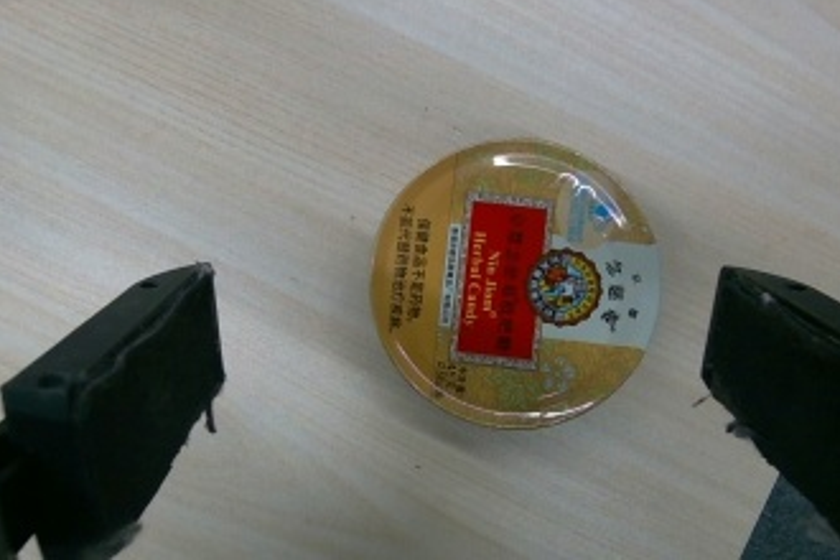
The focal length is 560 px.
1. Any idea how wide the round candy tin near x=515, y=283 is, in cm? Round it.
6
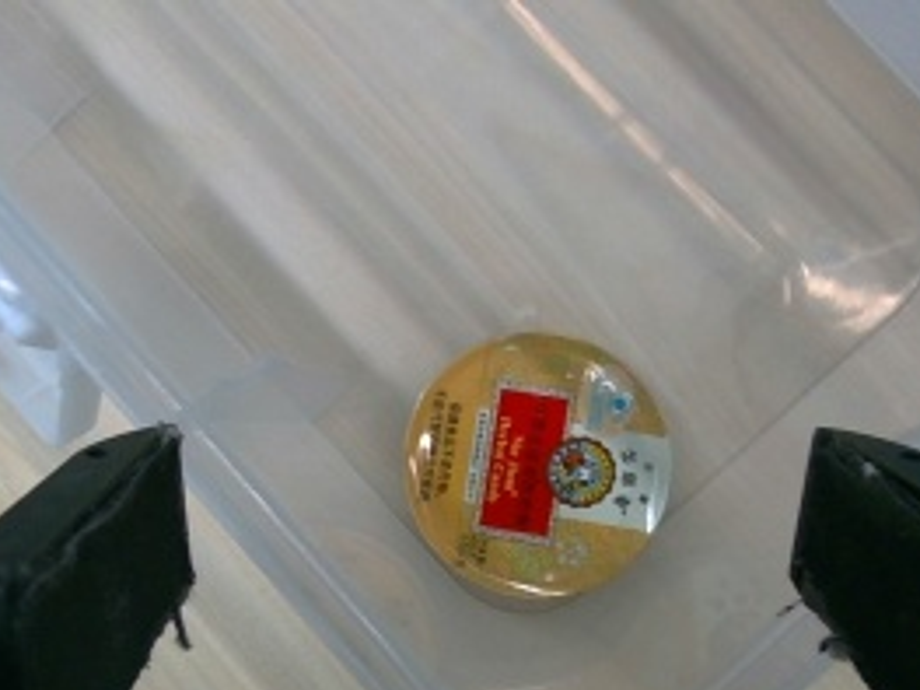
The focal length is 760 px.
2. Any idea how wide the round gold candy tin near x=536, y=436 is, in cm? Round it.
7
